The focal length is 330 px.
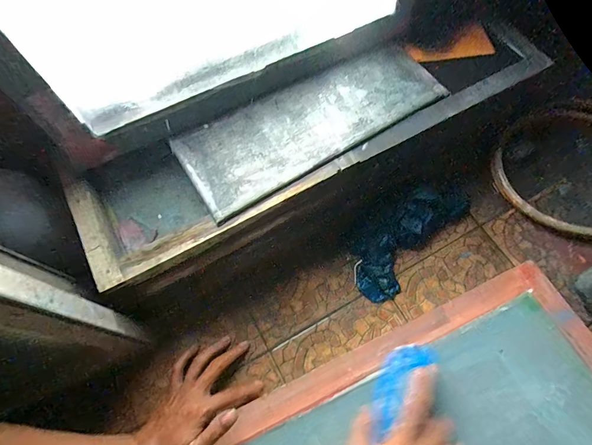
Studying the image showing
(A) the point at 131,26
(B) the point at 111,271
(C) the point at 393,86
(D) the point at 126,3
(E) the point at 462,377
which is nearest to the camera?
(D) the point at 126,3

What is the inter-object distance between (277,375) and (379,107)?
40.6cm

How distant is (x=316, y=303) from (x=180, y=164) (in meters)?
0.279

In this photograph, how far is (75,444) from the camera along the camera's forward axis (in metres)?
0.330

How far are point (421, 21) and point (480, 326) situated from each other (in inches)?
18.14

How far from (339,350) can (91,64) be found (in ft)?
1.558

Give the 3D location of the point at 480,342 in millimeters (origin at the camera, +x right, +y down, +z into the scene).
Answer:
(252, 164, 458)

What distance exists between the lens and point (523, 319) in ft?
1.542

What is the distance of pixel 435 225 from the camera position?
0.552 m

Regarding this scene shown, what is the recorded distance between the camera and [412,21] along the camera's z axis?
511mm

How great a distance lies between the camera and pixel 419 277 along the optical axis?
52.5cm

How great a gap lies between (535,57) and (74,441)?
805 mm

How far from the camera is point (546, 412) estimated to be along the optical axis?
423 mm

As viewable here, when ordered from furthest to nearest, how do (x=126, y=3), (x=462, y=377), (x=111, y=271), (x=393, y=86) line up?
(x=393, y=86)
(x=462, y=377)
(x=111, y=271)
(x=126, y=3)

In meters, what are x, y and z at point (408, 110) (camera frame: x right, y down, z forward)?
(0.163, -0.161, 0.484)

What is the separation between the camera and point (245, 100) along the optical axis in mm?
469

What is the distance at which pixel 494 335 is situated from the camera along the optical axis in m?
0.462

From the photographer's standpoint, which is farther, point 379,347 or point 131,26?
point 379,347

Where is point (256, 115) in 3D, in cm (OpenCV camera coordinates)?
(-5.6, -15.2, 47.7)

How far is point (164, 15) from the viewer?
0.946ft

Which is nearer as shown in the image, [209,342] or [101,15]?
[101,15]

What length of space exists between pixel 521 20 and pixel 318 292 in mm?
543
